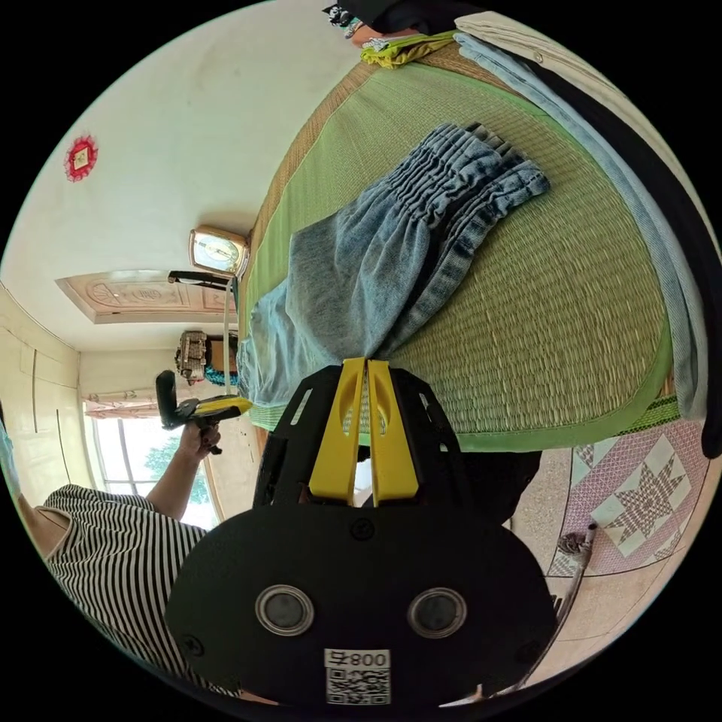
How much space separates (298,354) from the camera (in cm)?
42.1

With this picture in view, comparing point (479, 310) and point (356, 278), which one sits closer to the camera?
point (479, 310)

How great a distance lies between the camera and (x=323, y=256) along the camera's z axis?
0.29 meters

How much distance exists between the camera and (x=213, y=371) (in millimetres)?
2674

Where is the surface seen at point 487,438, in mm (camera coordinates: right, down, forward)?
(92, 53, 135)

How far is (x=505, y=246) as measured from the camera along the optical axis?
12.2 centimetres

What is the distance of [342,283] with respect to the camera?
10.64 inches

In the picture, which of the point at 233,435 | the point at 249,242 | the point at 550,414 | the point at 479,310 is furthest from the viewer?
the point at 233,435

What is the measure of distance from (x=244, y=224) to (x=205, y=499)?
446.4 cm

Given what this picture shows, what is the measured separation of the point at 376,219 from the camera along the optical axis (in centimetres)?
21.2

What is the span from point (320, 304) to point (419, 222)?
17.2 centimetres

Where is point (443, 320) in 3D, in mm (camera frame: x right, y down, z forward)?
(68, -40, 170)

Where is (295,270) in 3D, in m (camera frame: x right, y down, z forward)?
(-0.107, -0.154, 0.303)

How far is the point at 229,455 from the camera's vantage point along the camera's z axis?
10.411 ft

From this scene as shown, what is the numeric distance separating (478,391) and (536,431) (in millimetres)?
53

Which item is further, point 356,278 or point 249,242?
point 249,242

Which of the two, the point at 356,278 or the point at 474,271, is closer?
the point at 474,271

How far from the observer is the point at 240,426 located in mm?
3422

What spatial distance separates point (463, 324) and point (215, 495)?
14.853ft

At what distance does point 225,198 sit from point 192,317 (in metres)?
2.07

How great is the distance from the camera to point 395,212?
0.18 m

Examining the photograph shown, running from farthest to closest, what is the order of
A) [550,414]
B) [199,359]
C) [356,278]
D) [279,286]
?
[199,359], [279,286], [356,278], [550,414]

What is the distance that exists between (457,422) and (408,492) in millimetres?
116
